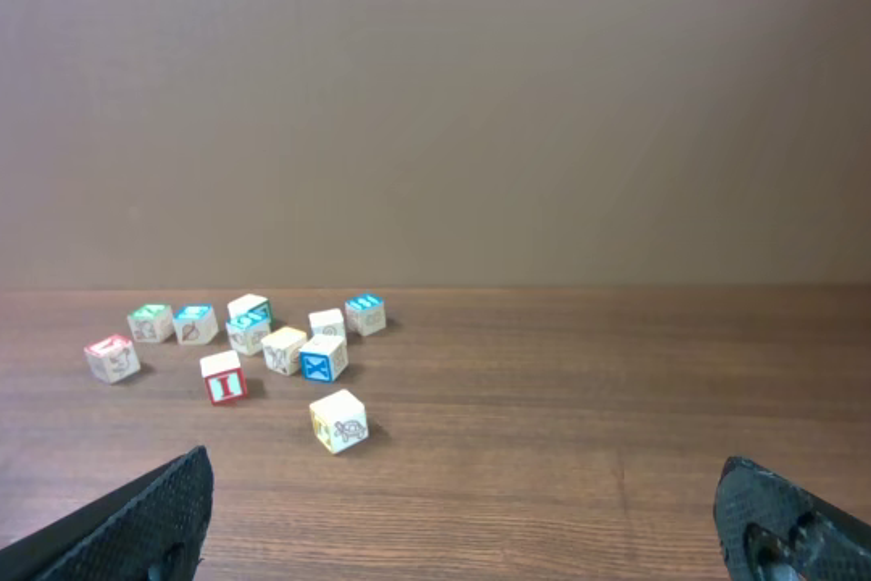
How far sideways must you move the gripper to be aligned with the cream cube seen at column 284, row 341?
left by 0.165 m
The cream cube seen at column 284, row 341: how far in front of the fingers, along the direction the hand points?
~0.337 m
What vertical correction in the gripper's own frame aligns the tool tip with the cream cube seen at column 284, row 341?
down by 0.168 m
